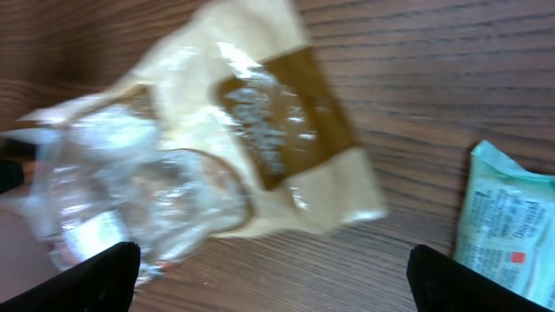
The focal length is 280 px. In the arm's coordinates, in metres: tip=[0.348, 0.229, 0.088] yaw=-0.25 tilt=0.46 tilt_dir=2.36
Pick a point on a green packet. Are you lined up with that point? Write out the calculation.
Green packet: at (506, 238)
Going straight down, the gripper lands at: (334, 182)
Gap right in the image: about 0.085 m
Gap up in the image: about -0.011 m
Image right, in the arm's axes = (cos(yaw), sin(yaw)) = (cos(-0.25), sin(-0.25)) = (0.969, -0.247)
Image up, in the arm's axes = (-sin(yaw), cos(yaw)) = (0.247, 0.969)
Move = gap right * image right + gap up * image up = 0.085 * (0.969, -0.247) + (-0.011) * (0.247, 0.969) = (0.080, -0.032) m
Target = tip + move = (0.348, 0.229) + (0.080, -0.032) = (0.428, 0.197) m
Length of the move = sqrt(0.080^2 + (-0.032)^2) = 0.086 m
Lined up (within 0.02 m)? 0.086 >= 0.02, so no
